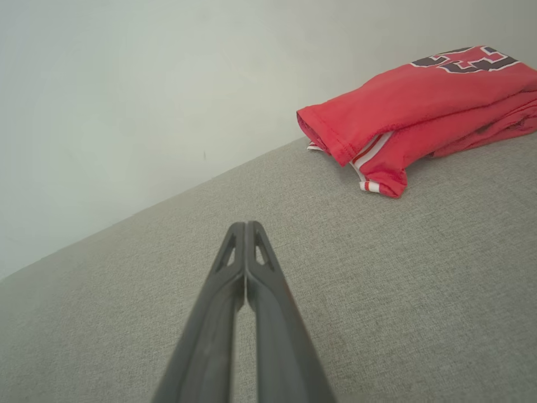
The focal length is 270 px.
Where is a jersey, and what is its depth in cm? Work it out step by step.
Pixel: (423, 112)
Edge pixels: (335, 159), (536, 70)
Size in pixels = √((536 − 335)² + (159 − 70)²) = 220 px
Actual size ≈ 20.1 cm
Depth = focal length × actual size ÷ size in pixels = 270 × 20.1 ÷ 220 = 24.7 cm
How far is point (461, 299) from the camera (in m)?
0.160
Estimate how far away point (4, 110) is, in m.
0.540
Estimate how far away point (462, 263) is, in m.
0.174
